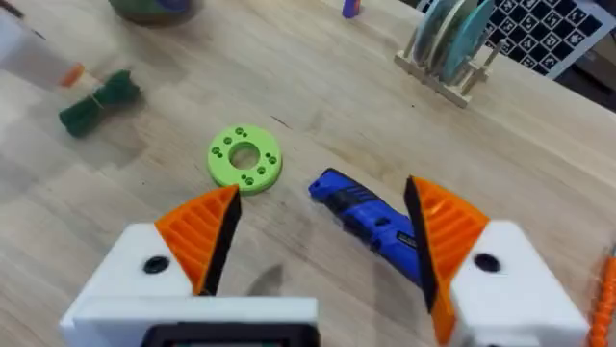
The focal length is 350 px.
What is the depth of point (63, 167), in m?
0.42
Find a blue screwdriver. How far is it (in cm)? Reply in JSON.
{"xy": [361, 212], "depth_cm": 36.7}
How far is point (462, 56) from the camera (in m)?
0.47
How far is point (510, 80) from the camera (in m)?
0.55
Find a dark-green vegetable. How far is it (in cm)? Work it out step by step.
Location: (99, 101)
Edges: (65, 126), (132, 81)
Apparent size = sqrt((132 - 65)^2 + (126 - 81)^2) = 81 px
Physical size: about 9.4 cm
Depth = focal length * physical size / apparent size = 350 * 9.4 / 81 = 40.6 cm
